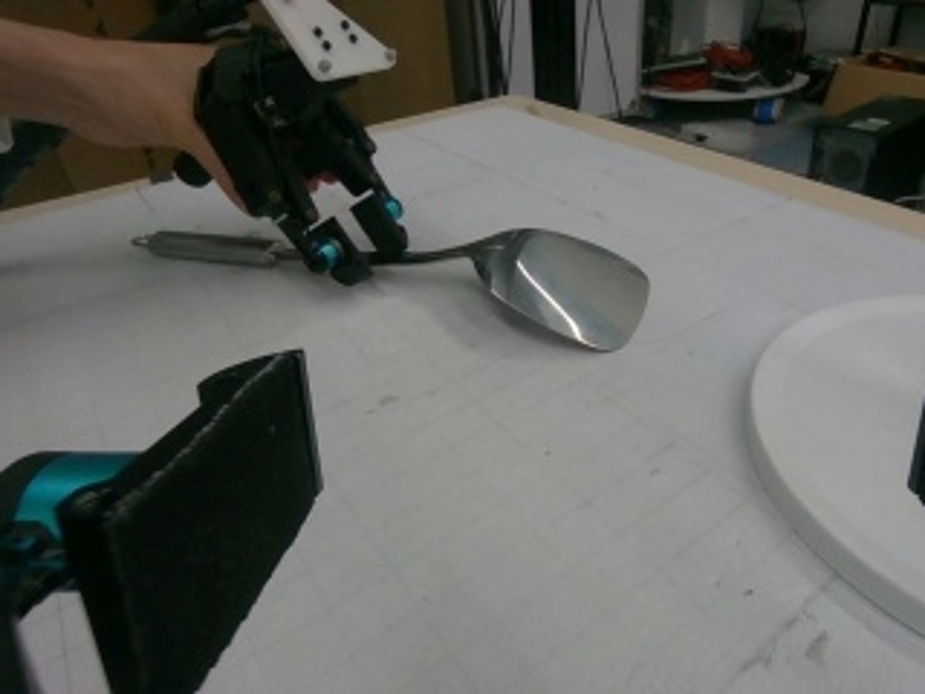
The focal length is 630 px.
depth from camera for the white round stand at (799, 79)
Approximately 2870mm.
